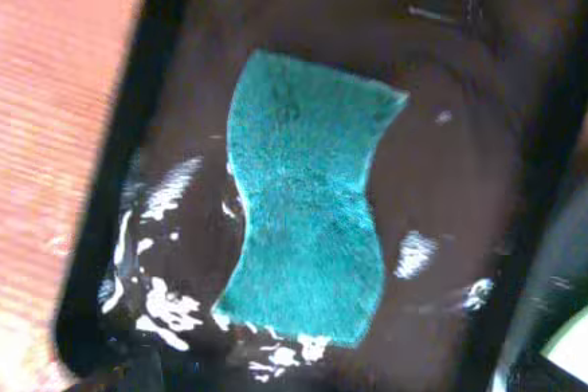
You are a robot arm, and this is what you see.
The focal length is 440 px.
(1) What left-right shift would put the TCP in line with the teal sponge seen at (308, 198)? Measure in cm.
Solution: left 1.3 cm
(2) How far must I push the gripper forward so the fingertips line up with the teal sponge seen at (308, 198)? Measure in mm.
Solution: 122 mm
